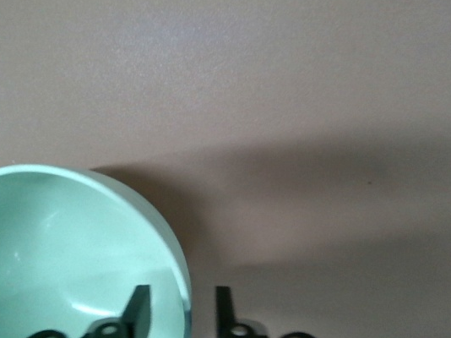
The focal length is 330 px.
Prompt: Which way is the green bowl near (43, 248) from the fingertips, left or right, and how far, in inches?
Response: Left: 3.4 inches.

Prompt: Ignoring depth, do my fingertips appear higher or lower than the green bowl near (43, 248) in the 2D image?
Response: Lower.

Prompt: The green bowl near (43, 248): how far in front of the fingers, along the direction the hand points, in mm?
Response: 34 millimeters.

